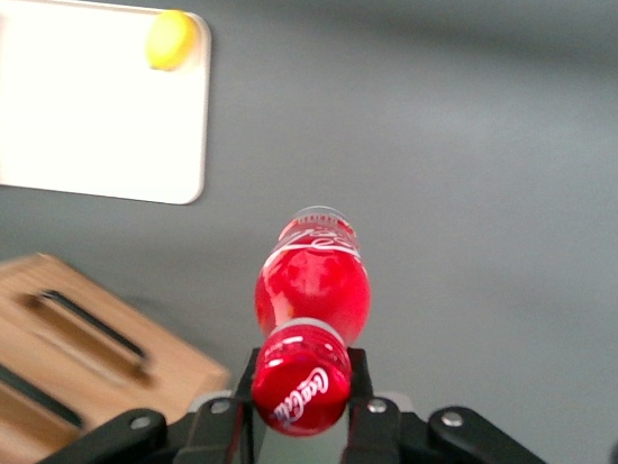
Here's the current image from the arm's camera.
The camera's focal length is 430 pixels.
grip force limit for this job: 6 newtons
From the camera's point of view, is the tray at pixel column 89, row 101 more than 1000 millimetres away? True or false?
False.

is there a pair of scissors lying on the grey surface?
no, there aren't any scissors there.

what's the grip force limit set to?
6 newtons

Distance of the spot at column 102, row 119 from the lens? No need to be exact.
About 620 millimetres.

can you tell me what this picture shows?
a robot gripper is holding a red coca-cola bottle over a grey surface, with a white tray holding a yellow object and a wooden piece with black handles off to the left.

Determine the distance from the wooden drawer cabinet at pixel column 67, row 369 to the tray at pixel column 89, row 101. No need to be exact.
About 361 millimetres.

